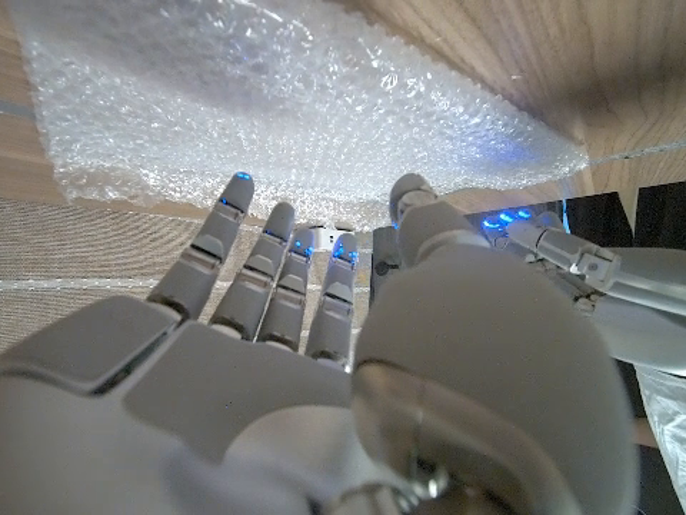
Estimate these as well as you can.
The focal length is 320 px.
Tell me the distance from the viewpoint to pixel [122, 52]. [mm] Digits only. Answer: 135
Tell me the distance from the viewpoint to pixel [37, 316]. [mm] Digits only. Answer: 355
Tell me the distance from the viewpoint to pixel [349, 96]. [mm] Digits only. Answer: 180
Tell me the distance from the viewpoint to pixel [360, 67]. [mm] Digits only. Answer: 162
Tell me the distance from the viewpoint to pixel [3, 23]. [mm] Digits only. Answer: 116
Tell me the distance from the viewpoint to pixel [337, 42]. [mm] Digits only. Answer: 145
